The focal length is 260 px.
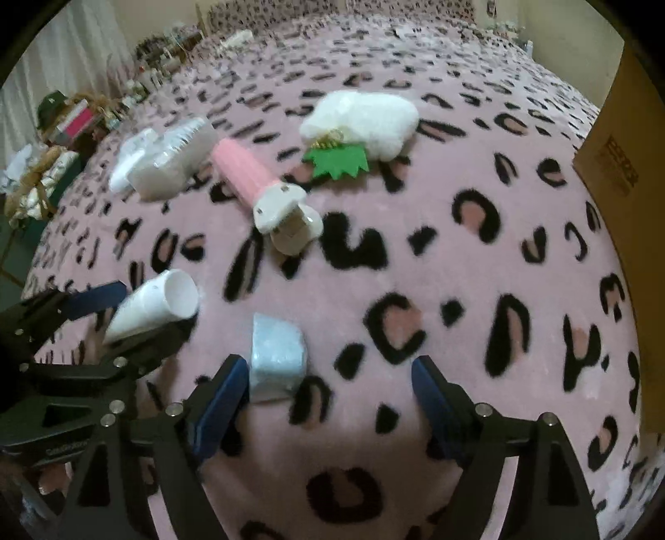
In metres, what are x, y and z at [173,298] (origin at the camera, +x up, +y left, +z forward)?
(-0.007, 0.082, 0.118)

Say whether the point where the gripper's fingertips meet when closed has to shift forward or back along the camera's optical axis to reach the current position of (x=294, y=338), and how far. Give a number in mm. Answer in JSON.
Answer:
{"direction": "back", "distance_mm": 24}

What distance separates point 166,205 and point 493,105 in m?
0.317

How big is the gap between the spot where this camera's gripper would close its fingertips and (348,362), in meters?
0.024

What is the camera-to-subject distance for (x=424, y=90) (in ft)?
0.605

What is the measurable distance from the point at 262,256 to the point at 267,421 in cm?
8.5

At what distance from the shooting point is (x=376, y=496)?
0.272ft

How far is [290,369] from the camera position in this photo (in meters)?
0.098

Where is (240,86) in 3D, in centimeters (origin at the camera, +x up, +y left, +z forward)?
(29.3, 12.7, 27.2)

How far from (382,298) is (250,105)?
26.6 centimetres

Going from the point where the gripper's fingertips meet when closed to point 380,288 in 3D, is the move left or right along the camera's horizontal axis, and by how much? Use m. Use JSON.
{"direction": "right", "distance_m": 0.023}

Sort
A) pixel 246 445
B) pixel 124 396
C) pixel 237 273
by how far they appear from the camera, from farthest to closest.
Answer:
1. pixel 237 273
2. pixel 246 445
3. pixel 124 396

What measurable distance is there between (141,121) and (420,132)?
523mm

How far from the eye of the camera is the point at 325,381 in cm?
10.6

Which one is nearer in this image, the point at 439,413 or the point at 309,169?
the point at 439,413

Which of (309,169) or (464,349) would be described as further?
(309,169)

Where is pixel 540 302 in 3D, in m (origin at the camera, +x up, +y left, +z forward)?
(-0.008, -0.109, 0.096)

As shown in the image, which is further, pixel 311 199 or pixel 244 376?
pixel 311 199

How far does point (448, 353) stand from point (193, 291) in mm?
135

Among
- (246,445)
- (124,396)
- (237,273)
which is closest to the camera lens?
(124,396)

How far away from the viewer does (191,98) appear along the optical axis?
31.5cm

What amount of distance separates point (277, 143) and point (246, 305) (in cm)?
12.8

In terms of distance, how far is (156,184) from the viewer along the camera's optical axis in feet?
0.557

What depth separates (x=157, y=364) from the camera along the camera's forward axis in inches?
4.08

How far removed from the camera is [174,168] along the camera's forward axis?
166 mm

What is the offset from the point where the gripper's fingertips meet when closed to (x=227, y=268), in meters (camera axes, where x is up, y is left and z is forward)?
(0.046, 0.057, 0.005)

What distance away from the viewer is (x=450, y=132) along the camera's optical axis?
0.148 metres
